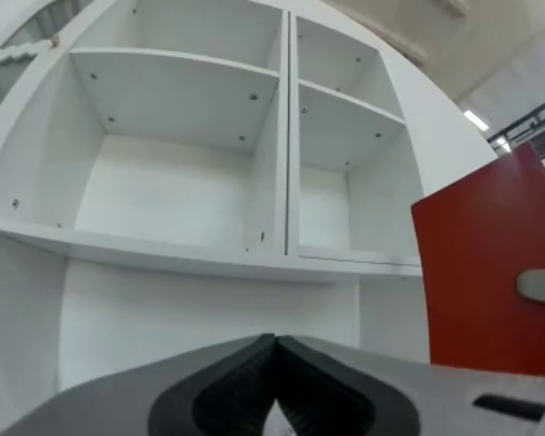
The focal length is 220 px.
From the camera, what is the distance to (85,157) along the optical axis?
41.6cm

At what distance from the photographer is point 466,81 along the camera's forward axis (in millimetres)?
3258

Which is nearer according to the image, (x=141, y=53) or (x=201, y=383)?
(x=201, y=383)

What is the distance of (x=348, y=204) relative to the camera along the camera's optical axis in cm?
60.7

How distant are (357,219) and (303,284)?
22.0cm

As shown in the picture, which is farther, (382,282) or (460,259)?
(382,282)

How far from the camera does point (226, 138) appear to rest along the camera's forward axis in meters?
0.521

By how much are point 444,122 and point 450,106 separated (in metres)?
0.312

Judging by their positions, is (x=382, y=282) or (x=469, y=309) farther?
(x=382, y=282)

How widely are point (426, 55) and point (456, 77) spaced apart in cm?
90.4

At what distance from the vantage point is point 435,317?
188 millimetres

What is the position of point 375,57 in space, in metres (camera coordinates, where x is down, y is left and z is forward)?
(-0.475, -0.296, 0.544)

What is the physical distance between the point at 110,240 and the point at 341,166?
560mm

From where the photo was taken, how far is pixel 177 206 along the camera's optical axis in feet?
1.587

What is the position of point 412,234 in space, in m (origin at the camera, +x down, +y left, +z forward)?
(0.029, -0.266, 0.381)

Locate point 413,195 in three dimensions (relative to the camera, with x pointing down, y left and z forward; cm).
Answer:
(-4.6, -27.5, 39.2)

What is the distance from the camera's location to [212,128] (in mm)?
486

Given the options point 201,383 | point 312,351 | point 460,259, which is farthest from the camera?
point 460,259

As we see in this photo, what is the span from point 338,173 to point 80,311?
731 millimetres

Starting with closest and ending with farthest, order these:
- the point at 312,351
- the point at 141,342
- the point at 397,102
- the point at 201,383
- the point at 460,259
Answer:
the point at 201,383 < the point at 312,351 < the point at 460,259 < the point at 141,342 < the point at 397,102

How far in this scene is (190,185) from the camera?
0.507 meters

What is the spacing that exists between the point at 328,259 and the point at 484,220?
17.8 cm

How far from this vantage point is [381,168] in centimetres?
49.4
